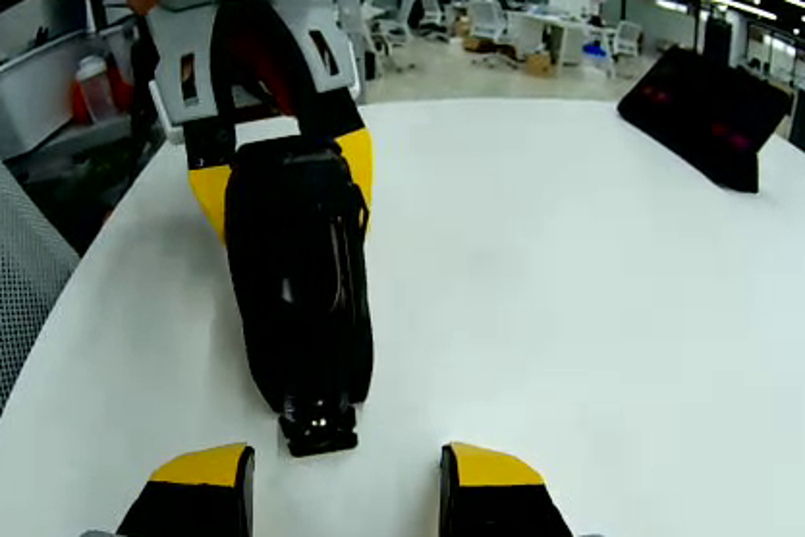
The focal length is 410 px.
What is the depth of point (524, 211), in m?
0.264
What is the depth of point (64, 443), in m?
0.133
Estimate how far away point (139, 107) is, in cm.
99.0
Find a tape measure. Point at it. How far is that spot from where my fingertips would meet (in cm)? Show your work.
Where the fingertips would meet: pixel (359, 428), depth ~ 12.5 cm
Tape measure: pixel (300, 275), depth ~ 13.4 cm
Forward = object depth - fingertip depth = 13.4 - 12.5 = 0.9 cm
Right of the fingertips ~ -2.0 cm
Down from the fingertips ~ -5.1 cm
Total distance = sqrt(forward**2 + right**2 + down**2) = sqrt(0.9**2 + (-2.0)**2 + (-5.1)**2) = 5.6 cm
